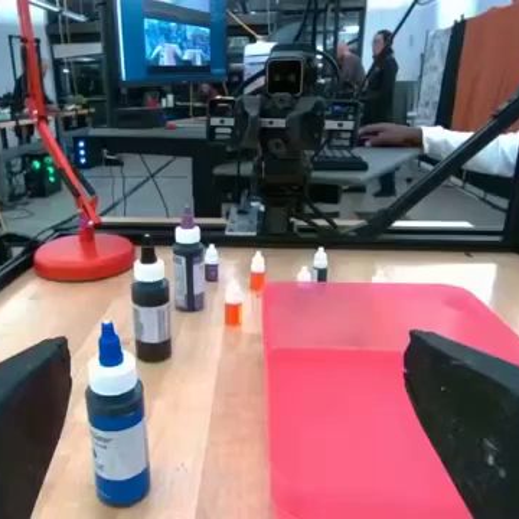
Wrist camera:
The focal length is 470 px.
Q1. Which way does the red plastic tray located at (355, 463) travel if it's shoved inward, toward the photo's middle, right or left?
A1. left

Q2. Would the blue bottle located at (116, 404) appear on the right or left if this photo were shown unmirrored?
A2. left

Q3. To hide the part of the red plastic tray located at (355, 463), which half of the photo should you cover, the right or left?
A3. right

